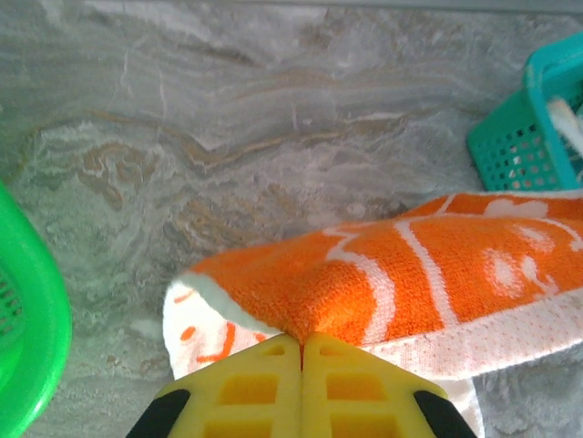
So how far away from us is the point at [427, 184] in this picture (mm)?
From where the picture was taken, the point at [427, 184] is about 343 millimetres away.
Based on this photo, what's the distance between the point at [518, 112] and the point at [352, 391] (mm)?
A string stretched from the point at [518, 112] to the point at [352, 391] would measure 291 millimetres.
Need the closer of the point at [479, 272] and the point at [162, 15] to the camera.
Between the point at [162, 15] and the point at [479, 272], the nearer to the camera turns out to be the point at [479, 272].
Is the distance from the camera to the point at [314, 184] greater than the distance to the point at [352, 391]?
Yes
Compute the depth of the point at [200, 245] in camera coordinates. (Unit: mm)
From the lens, the point at [200, 245] is about 273 millimetres away.
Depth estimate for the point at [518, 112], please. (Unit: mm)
The picture puts the point at [518, 112] at a depth of 280 millimetres.
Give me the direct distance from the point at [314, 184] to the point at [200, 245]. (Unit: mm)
The distance separating the point at [314, 184] and the point at [200, 245] is roughly 107 millimetres.
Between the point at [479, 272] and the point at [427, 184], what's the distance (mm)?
The segment joining the point at [479, 272] and the point at [427, 184] has a length of 246 millimetres.
